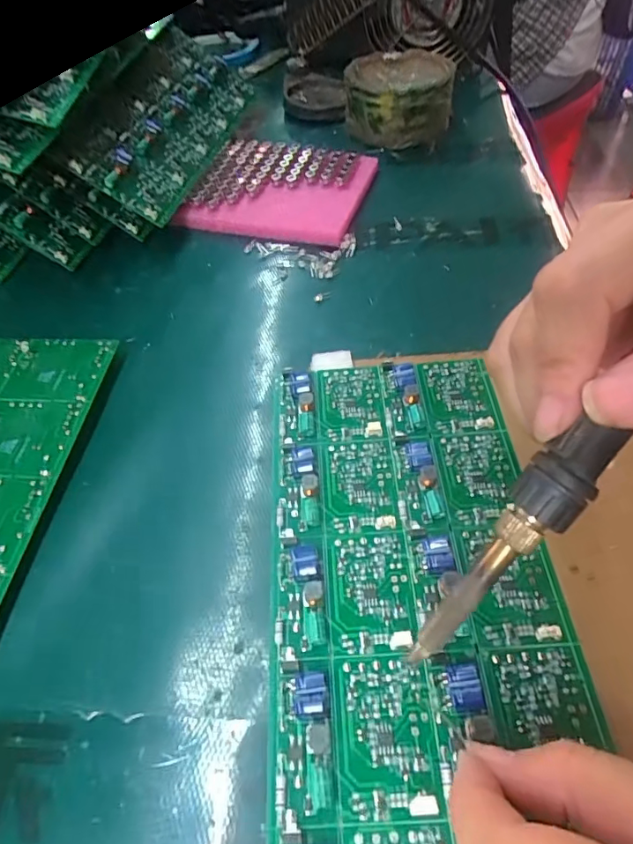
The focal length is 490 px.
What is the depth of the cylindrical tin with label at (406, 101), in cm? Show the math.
Edge pixels: (345, 98), (452, 98)
Actual size ≈ 9.0 cm
Apparent size = 452 − 345 = 107 px
Depth = focal length × actual size ÷ apparent size = 490 × 9.0 ÷ 107 = 41.2 cm
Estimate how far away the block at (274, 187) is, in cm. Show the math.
Edge pixels: (172, 223), (378, 160)
Actual size ≈ 16.0 cm
Apparent size = √((378 − 172)² + (223 − 160)²) = 215 px
Depth = focal length × actual size ÷ apparent size = 490 × 16.0 ÷ 215 = 36.5 cm
